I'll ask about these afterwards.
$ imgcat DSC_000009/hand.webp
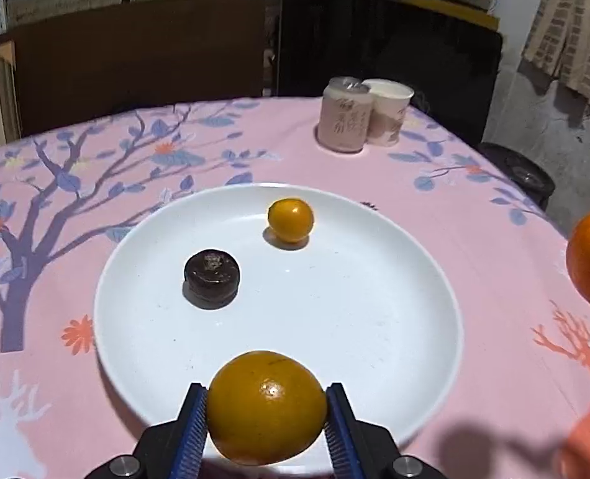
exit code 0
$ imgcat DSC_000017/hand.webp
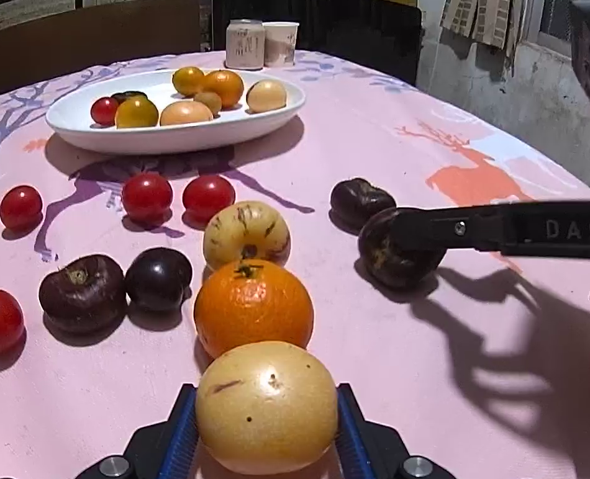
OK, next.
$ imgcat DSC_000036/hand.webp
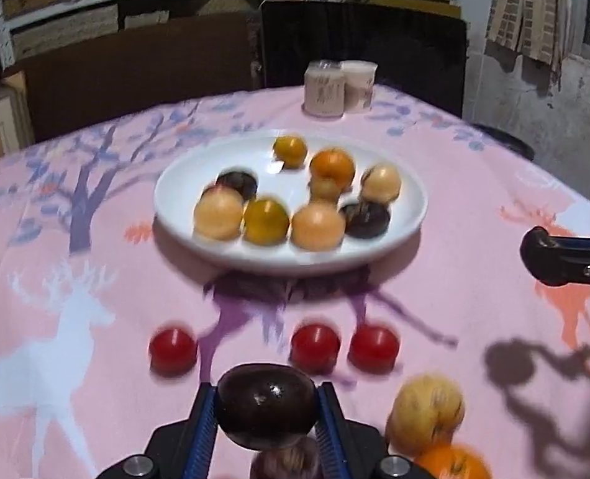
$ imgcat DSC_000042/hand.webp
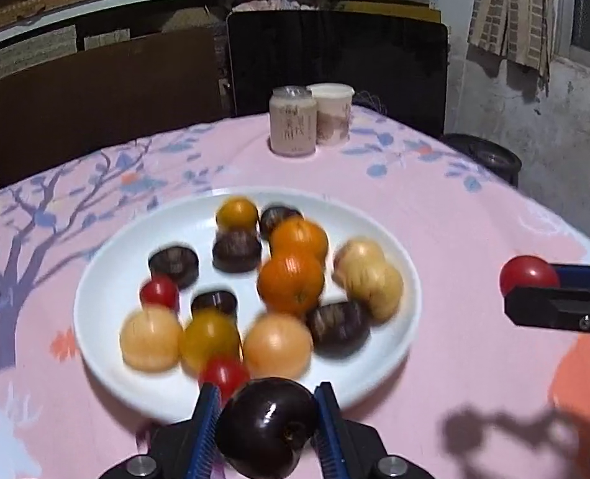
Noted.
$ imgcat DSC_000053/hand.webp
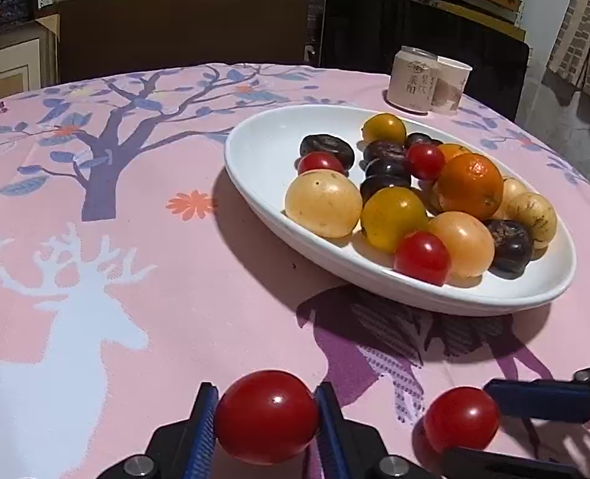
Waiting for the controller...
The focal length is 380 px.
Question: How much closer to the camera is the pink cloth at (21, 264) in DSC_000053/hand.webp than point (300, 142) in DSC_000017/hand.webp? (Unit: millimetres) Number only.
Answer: 167

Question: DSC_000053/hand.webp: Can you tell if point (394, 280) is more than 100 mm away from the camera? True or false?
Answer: true

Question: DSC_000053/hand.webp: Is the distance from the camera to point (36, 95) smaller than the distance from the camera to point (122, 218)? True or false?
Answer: false

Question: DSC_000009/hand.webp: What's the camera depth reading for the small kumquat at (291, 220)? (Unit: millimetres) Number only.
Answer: 314

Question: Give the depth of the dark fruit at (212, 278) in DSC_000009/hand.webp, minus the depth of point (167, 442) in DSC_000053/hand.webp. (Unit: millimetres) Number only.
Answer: 178

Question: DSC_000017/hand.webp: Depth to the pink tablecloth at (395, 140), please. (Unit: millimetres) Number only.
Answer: 375

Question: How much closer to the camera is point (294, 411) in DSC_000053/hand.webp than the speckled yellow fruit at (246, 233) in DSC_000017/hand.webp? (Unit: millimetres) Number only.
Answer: 68

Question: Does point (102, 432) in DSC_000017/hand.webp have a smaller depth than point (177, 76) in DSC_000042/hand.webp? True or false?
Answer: true

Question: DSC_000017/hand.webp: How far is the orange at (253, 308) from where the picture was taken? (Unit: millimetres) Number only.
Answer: 128

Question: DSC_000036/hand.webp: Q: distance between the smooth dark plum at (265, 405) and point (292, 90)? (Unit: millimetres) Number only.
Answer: 722

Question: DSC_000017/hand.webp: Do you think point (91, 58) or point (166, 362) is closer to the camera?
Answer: point (166, 362)

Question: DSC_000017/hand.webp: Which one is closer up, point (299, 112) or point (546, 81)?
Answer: point (299, 112)

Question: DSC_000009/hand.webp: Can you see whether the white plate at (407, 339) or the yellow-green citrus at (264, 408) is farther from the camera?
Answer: white plate

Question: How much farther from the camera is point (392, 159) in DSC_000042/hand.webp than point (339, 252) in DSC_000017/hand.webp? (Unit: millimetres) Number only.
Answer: 315

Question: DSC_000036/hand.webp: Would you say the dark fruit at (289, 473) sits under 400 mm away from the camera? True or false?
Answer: true

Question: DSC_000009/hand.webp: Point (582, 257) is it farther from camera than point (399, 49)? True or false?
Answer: false

